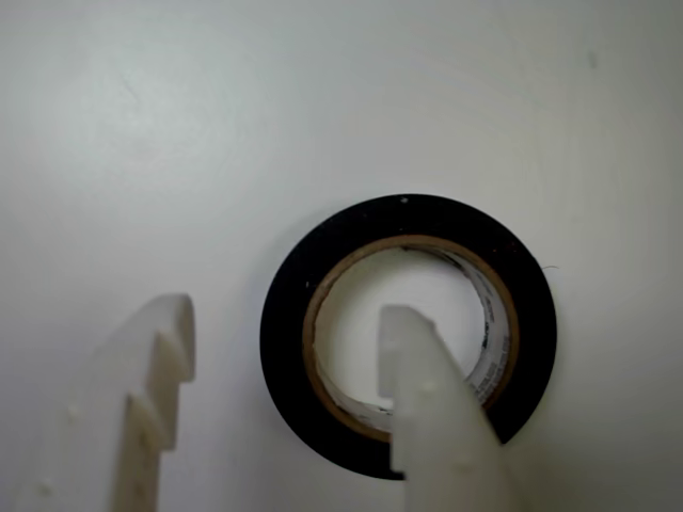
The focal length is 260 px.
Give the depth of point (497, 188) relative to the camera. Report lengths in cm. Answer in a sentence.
Measured from the camera, point (497, 188) is 12.7 cm away.

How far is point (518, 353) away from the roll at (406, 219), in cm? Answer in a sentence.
Going straight from point (518, 353) to the roll at (406, 219) covers 8.2 cm.

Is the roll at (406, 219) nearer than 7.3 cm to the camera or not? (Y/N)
N.

